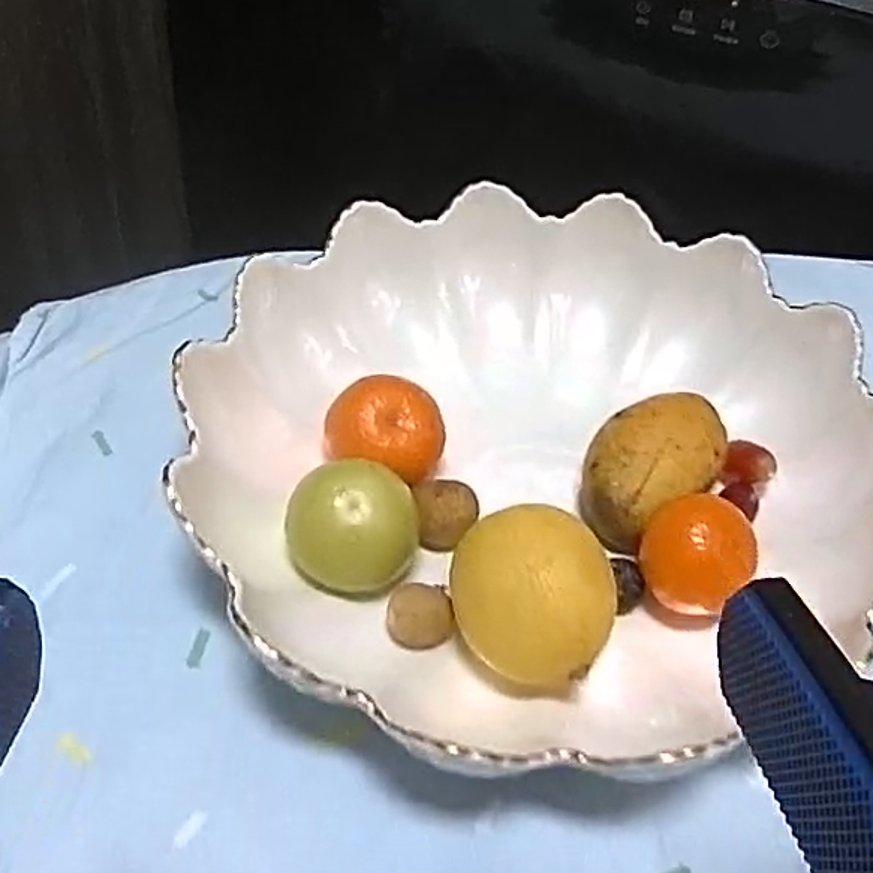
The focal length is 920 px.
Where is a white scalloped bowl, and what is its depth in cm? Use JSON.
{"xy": [526, 292], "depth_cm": 42.8}
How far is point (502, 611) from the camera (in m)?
0.28
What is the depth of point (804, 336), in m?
0.37
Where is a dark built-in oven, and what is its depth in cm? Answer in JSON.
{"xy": [586, 68], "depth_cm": 58.2}
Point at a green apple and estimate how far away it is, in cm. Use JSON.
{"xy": [349, 527], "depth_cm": 30.8}
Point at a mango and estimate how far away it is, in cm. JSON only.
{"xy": [653, 452], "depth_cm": 34.0}
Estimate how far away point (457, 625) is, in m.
0.32
